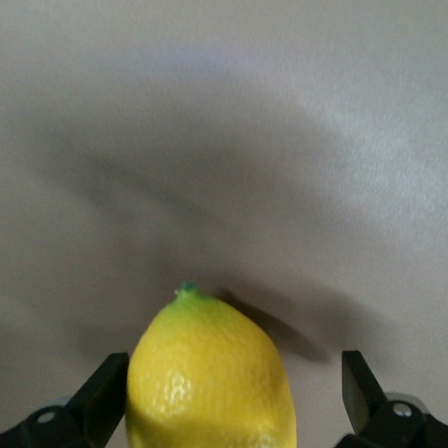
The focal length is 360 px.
Input: What's the depth to the lemon seen at column 210, row 383?
Options: 0.112 m | 0.052 m
Output: 0.112 m
Input: What lateral correction lines the TCP up with the lemon seen at column 210, row 383?
Output: left 0.005 m
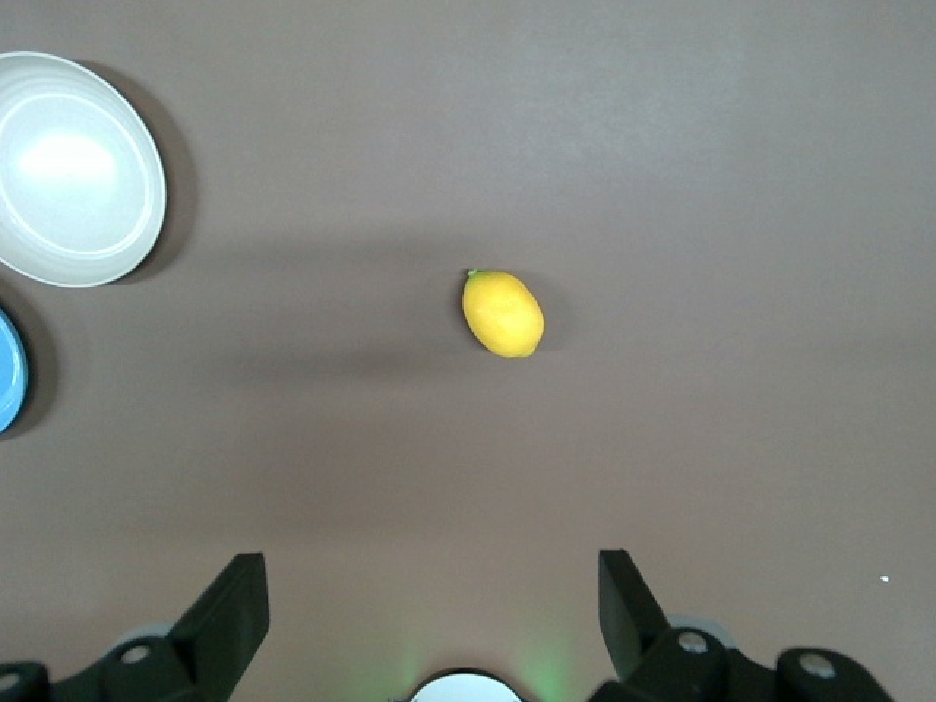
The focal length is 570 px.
Input: What's the depth to the lemon seen at column 503, row 313?
Options: 0.282 m | 0.828 m | 0.483 m
Output: 0.483 m
Input: What lateral correction lines the TCP up with the lemon seen at column 503, row 313?
Options: left 0.041 m | right 0.041 m
Output: right 0.041 m
